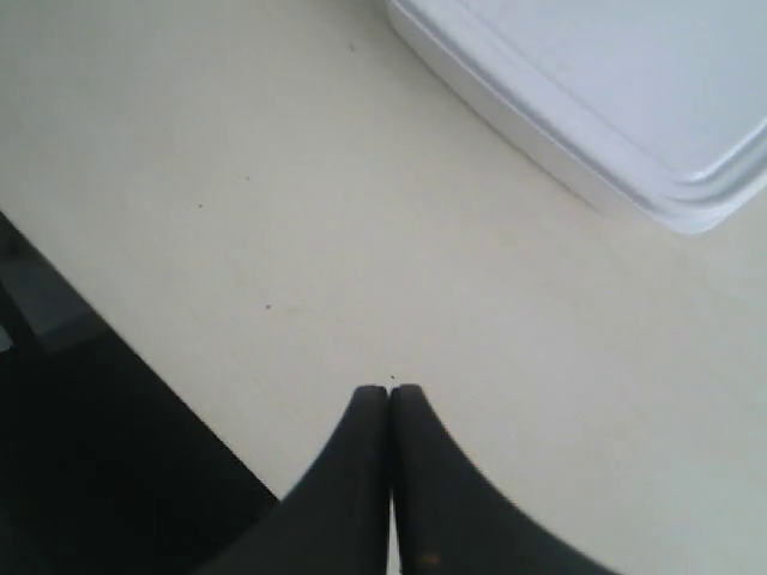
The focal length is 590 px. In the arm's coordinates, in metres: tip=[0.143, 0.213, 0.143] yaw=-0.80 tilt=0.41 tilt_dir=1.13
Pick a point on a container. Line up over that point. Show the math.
Container: at (623, 97)
Where the gripper would land: (429, 345)
Offset right in the image: about 0.074 m
Offset up in the image: about 0.101 m
Image right, in the arm's axes = (cos(yaw), sin(yaw)) = (cos(-0.80), sin(-0.80)) = (0.697, -0.717)
Image up, in the arm's axes = (-sin(yaw), cos(yaw)) = (0.717, 0.697)
Move = offset right * image right + offset up * image up = 0.074 * (0.697, -0.717) + 0.101 * (0.717, 0.697) = (0.124, 0.017) m
Goal = tip + move = (0.143, 0.213) + (0.124, 0.017) = (0.267, 0.230) m
Distance to move = sqrt(0.124^2 + 0.017^2) = 0.125 m
Lined up before moving (within 0.02 m)? 0.125 >= 0.02, so no
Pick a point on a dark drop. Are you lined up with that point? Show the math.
Dark drop: at (72, 419)
Where the gripper would land: (429, 345)
Offset right in the image: about -0.194 m
Offset up in the image: about -0.048 m
Image right, in the arm's axes = (cos(yaw), sin(yaw)) = (cos(-0.80), sin(-0.80)) = (0.697, -0.717)
Image up, in the arm's axes = (-sin(yaw), cos(yaw)) = (0.717, 0.697)
Move = offset right * image right + offset up * image up = -0.194 * (0.697, -0.717) + (-0.048) * (0.717, 0.697) = (-0.170, 0.106) m
Goal = tip + move = (0.143, 0.213) + (-0.170, 0.106) = (-0.027, 0.319) m
Distance to move = sqrt((-0.170)^2 + 0.106^2) = 0.200 m
Lined up (within 0.02 m)? 0.200 >= 0.02, so no
